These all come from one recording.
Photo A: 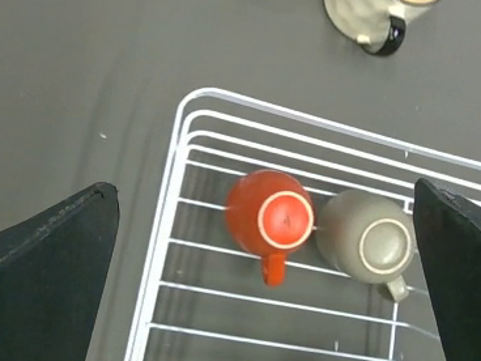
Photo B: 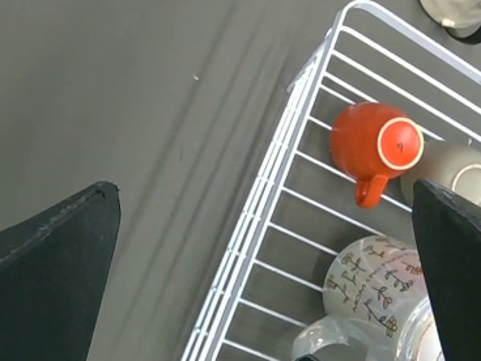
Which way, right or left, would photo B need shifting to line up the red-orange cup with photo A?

left

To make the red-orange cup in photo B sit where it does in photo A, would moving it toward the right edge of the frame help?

no

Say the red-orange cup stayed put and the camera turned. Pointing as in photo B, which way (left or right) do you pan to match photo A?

right

